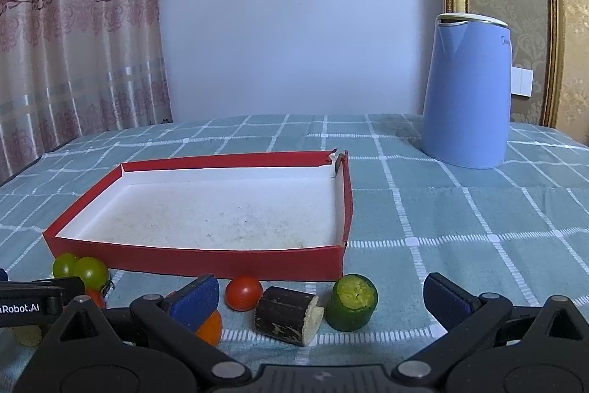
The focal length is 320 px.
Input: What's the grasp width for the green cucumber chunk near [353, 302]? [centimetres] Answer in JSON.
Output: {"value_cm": 2.9}
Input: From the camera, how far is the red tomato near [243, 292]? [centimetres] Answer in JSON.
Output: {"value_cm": 21.0}
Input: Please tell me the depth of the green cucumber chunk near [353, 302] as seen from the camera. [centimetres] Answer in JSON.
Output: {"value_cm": 19.2}
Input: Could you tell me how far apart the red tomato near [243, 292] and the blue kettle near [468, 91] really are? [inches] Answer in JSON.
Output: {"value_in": 15.3}
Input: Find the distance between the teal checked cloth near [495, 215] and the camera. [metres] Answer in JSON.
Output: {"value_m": 0.317}
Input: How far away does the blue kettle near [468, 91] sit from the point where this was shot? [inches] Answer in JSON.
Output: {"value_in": 15.6}
